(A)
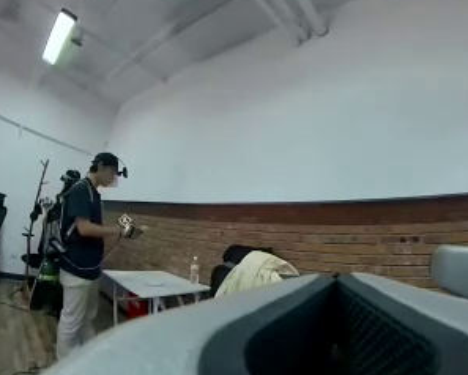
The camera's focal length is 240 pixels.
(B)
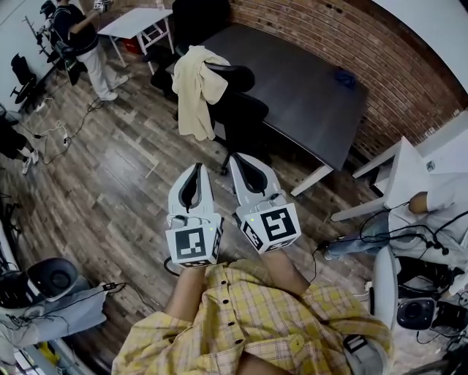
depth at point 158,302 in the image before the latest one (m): 1.78
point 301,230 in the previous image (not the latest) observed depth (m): 1.55
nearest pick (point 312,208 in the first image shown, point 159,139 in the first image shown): point 312,208 in the first image shown
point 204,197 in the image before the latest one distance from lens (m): 2.14
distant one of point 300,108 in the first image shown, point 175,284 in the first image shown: point 175,284 in the first image shown
